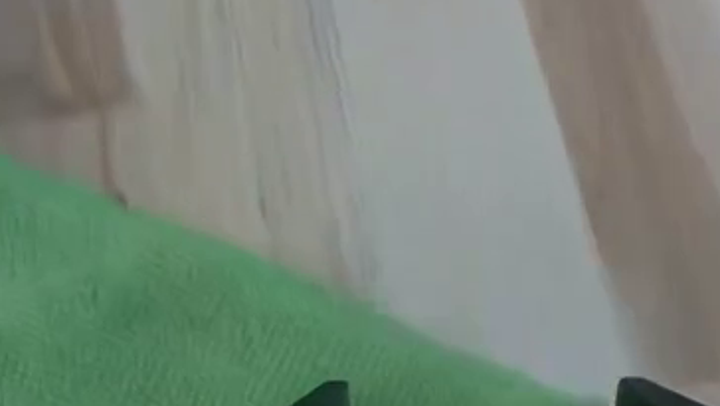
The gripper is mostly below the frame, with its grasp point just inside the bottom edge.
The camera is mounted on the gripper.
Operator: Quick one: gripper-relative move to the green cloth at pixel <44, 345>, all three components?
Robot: Should be 8 cm to the left, 0 cm up and 2 cm forward.
